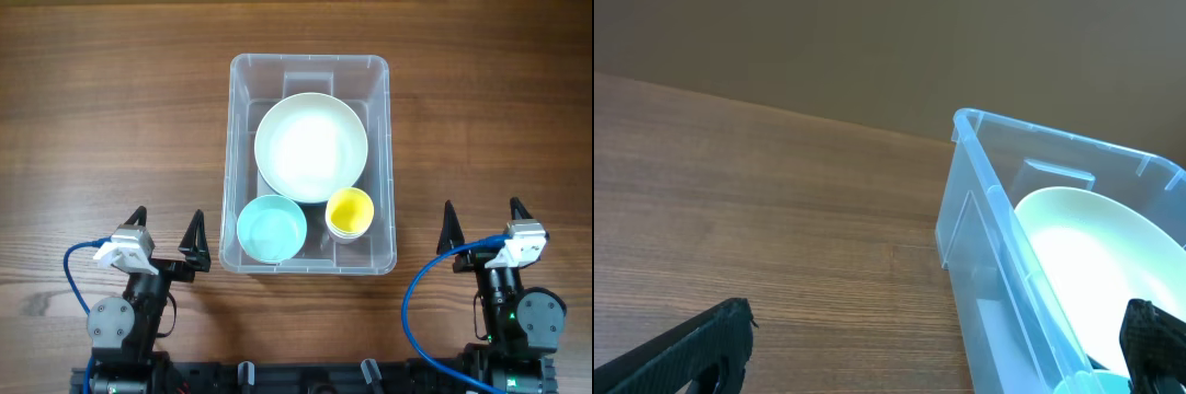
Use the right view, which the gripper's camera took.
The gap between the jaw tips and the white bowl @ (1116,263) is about 339 millimeters.
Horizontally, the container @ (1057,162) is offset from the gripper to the right.
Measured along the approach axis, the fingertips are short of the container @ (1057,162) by 319 millimeters.
